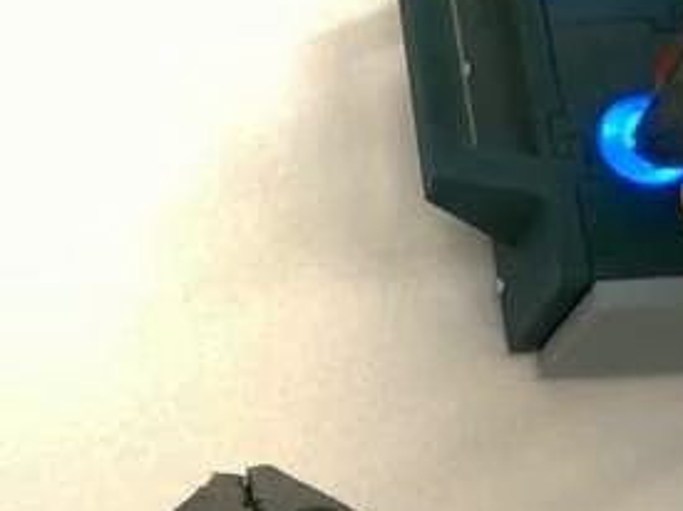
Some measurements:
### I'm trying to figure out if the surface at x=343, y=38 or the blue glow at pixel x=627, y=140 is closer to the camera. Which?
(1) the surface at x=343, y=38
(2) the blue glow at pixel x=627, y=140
2

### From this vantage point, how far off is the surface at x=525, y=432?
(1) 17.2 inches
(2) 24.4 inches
1

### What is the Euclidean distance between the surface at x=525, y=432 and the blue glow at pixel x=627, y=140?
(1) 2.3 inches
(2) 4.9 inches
2

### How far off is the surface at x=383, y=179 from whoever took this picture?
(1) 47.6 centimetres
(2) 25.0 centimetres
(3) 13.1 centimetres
1

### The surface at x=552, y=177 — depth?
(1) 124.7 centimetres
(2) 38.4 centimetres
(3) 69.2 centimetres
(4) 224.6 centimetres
2

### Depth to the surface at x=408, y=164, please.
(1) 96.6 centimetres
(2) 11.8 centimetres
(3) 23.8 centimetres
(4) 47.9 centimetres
4

